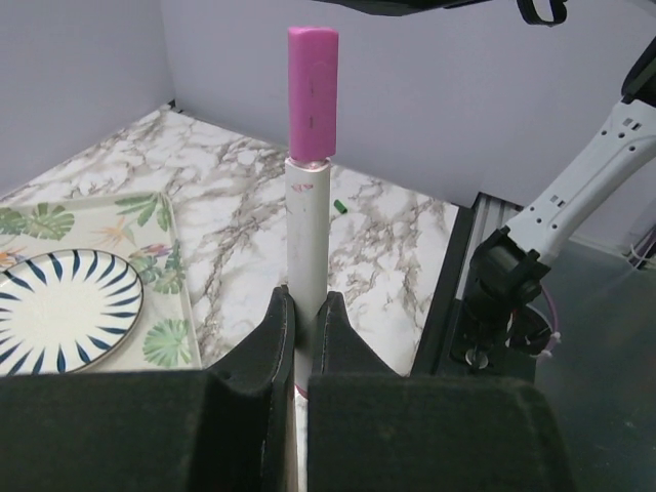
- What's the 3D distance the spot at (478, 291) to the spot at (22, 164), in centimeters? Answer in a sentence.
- The straight-line distance between the spot at (478, 291) and the spot at (22, 164) is 77.0 centimeters.
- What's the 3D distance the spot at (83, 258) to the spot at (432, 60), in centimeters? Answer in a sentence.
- The straight-line distance between the spot at (83, 258) and the spot at (432, 60) is 63.8 centimeters.
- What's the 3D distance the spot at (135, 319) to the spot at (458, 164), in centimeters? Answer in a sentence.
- The straight-line distance between the spot at (135, 319) and the spot at (458, 164) is 63.1 centimeters.
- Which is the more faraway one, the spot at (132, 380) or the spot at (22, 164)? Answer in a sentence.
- Between the spot at (132, 380) and the spot at (22, 164), the greater distance from the camera belongs to the spot at (22, 164).
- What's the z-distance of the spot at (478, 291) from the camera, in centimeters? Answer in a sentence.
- The distance between the lens and the spot at (478, 291) is 55.8 centimeters.
